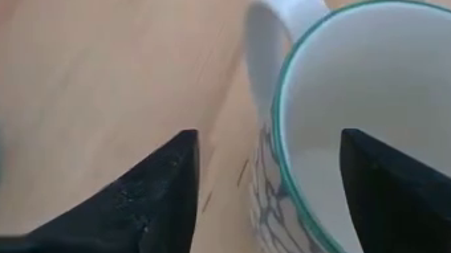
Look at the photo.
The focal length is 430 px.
Input: Left or right: in which direction does the patterned mug seen at (x=394, y=69) need to move to be horizontally centred, with the camera kept still?
Output: Left
Input: Does the distance from the fingertips to the handle seen at (x=285, y=9), in a straight line, come to more than 20 millimeters? Reply YES or NO.
Output: YES
Input: Does a forward move of 20 millimeters leave the gripper's fingertips short of the patterned mug seen at (x=394, y=69)? Reply YES or NO.
Output: YES
